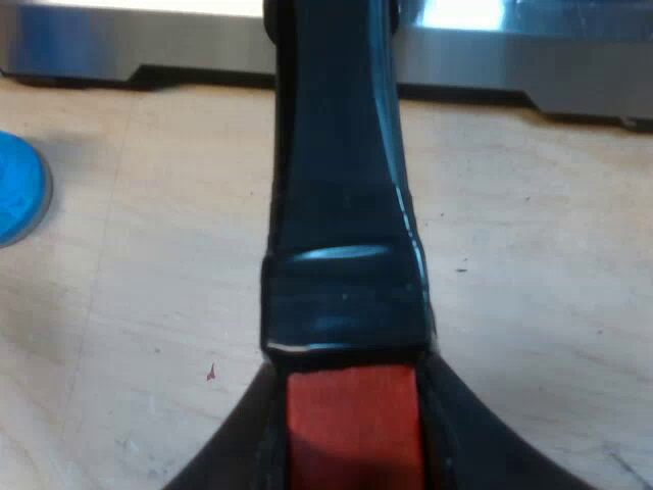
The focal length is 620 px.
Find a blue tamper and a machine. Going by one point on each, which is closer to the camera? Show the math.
Blue tamper: pixel (15, 198), depth ≈ 25.0 cm
Machine: pixel (510, 51), depth ≈ 22.1 cm
Compare the depths: 22.1 < 25.0
Answer: machine
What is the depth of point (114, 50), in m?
0.247
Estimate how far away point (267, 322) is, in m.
0.089
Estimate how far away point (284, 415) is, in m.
0.089
